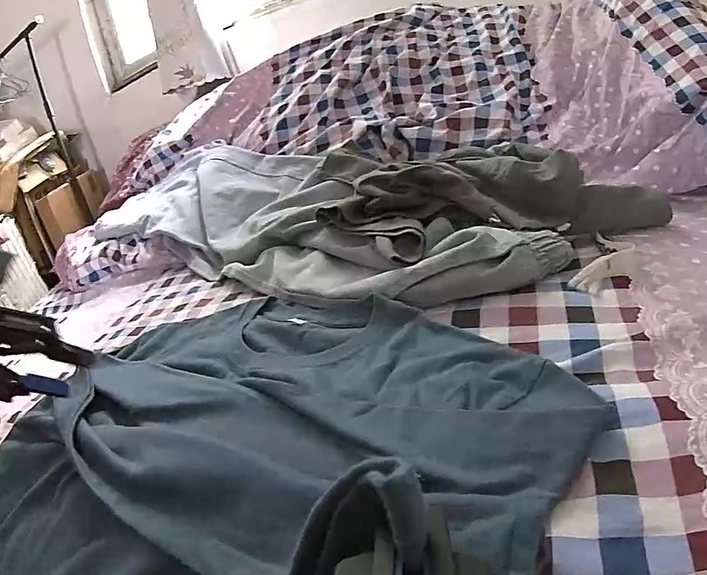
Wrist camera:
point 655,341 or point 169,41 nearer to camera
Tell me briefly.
That's point 655,341.
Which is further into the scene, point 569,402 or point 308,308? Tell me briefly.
It would be point 308,308.
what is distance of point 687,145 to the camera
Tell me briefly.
The depth is 51.7 centimetres.
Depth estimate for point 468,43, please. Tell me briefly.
Maybe 88.3 centimetres.
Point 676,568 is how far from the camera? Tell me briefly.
That's 14.9 centimetres.
